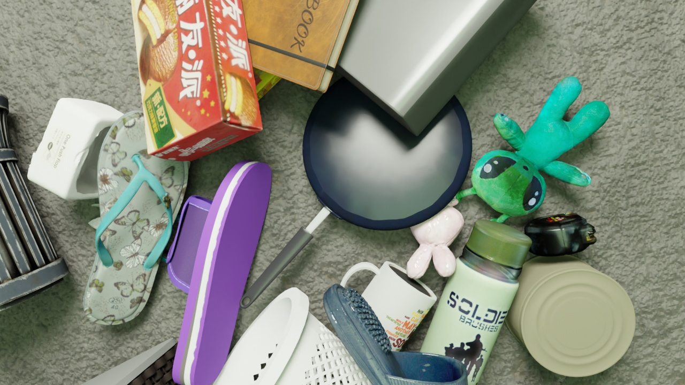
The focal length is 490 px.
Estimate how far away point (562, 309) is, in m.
0.54
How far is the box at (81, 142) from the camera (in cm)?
58.3
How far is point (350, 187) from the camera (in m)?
0.57
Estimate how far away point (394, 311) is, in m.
0.55
